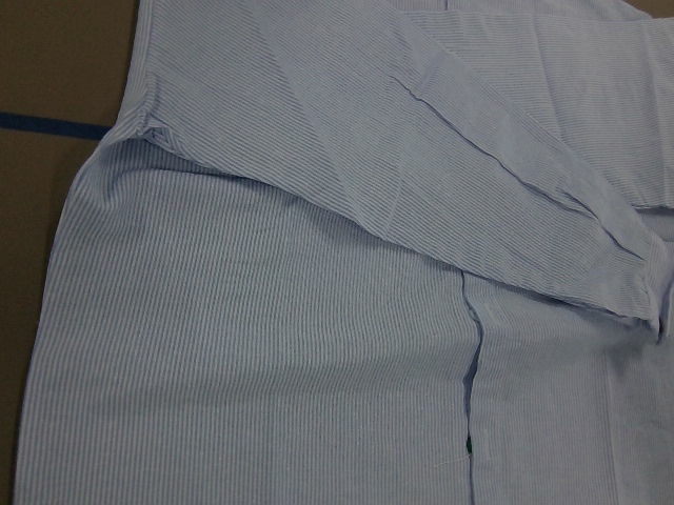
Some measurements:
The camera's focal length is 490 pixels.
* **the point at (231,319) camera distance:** 27.7cm.
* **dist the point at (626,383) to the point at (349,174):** 26.3cm.
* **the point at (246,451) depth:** 26.9cm.
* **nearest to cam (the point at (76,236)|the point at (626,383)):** The point at (76,236).
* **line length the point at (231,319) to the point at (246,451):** 7.3cm.
